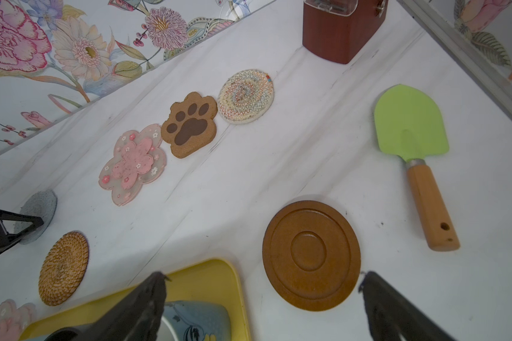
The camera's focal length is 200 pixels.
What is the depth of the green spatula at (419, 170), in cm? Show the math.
Physical span ≈ 19.2 cm
Edges: (399, 84), (438, 250)
Span in pixels = √((438 - 399)² + (250 - 84)²) = 171 px
Distance from the camera = focal length · physical span / span in pixels = 200 · 19.2 / 171 = 22.5 cm
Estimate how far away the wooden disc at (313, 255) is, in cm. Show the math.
Physical span ≈ 10.7 cm
Edges: (262, 255), (360, 255)
Span in pixels = 360 - 262 = 98 px
Distance from the camera = focal length · physical span / span in pixels = 200 · 10.7 / 98 = 21.8 cm
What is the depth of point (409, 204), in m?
0.221
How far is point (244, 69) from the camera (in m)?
0.377
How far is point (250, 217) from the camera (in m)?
0.273
